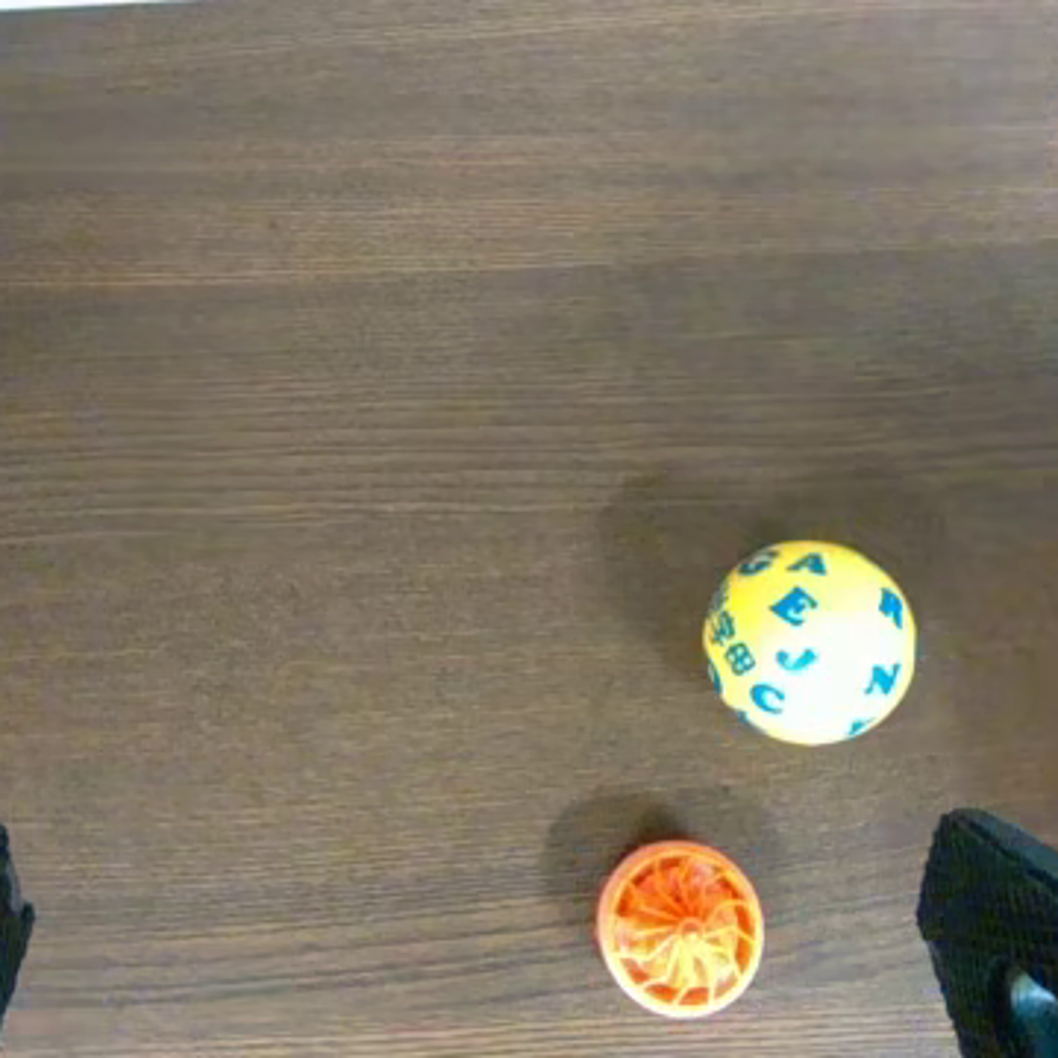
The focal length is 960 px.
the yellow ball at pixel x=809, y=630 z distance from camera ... 29 cm
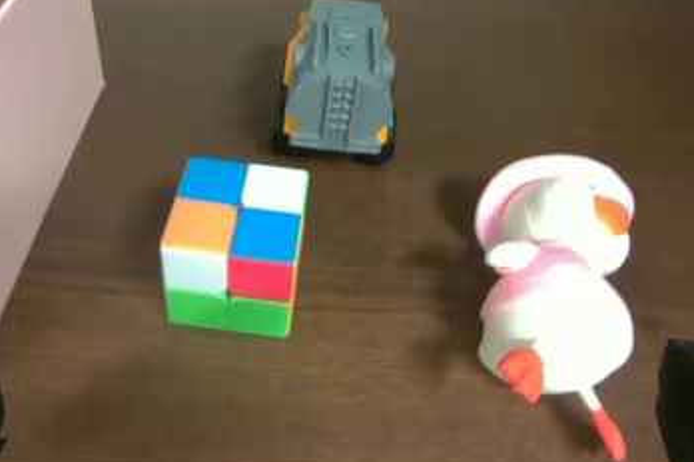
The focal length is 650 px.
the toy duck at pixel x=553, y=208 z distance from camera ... 27 cm
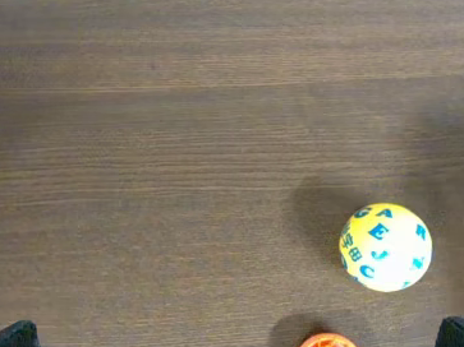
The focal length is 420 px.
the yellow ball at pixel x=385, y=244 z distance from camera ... 29 cm
